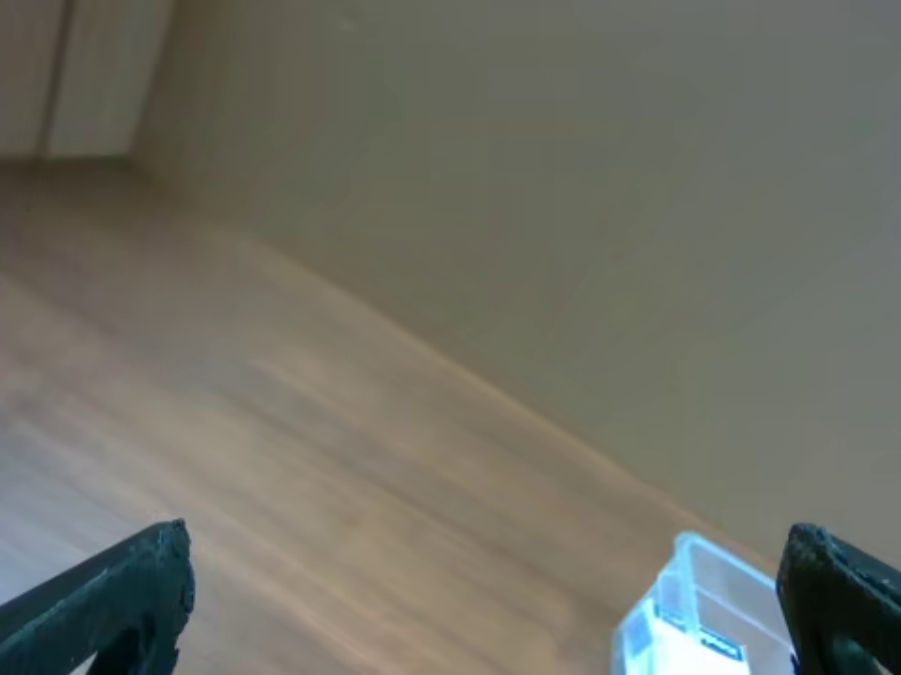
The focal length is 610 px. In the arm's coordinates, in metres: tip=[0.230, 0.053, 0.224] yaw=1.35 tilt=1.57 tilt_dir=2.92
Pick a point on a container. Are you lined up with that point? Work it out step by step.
Container: pixel (727, 638)
Going straight down, the gripper lands: below the picture
Offset right in the picture ≈ 0.295 m
Offset up in the picture ≈ 0.221 m
Picture right, in the arm's axes = (cos(yaw), sin(yaw)) = (cos(1.35), sin(1.35)) = (0.219, 0.976)
Picture up, in the arm's axes = (-sin(yaw), cos(yaw)) = (-0.976, 0.219)
Move = offset right * picture right + offset up * picture up = 0.295 * (0.219, 0.976) + 0.221 * (-0.976, 0.219) = (-0.151, 0.336) m
New position = tip + move = (0.230, 0.053) + (-0.151, 0.336) = (0.079, 0.389) m
Length of the move = sqrt((-0.151)^2 + 0.336^2) = 0.368 m
Lined up (within 0.02 m)? 0.368 >= 0.02, so no
